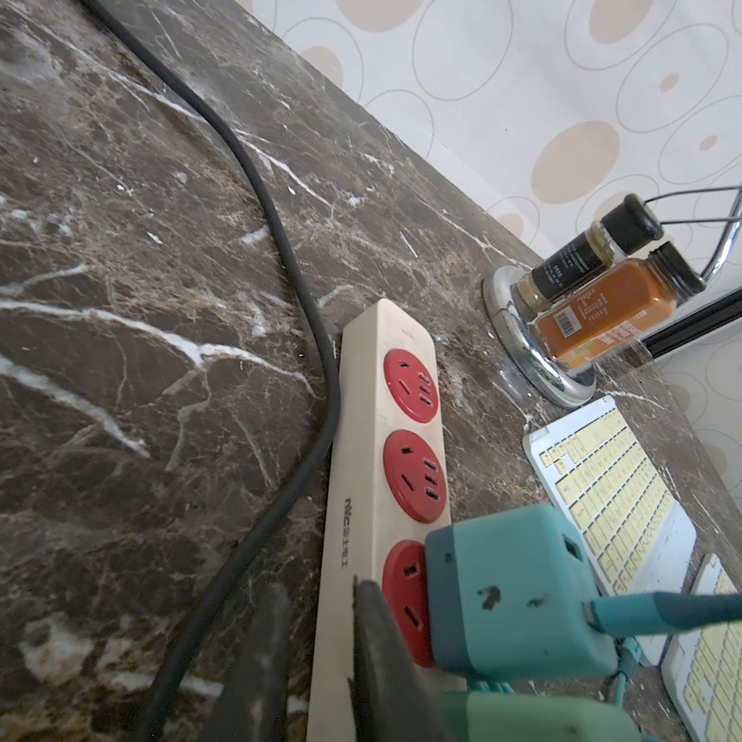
Q1. If the teal adapter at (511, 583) tows the cream power strip behind it, which way is the pair heading in the image, left or right?
A1. right

Q2. Which statement about distance from the camera is true: the teal adapter is nearer or the free red socket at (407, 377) is nearer?
A2. the teal adapter is nearer

Q3. Does nudging the cream power strip on its left side, as the camera sees it, move it farther or closer, relative to the teal adapter?
A3. closer

Q4. Would a stick that only spans the distance from the camera to the free red socket be long enough to touch the teal adapter from the camera?
A4. yes

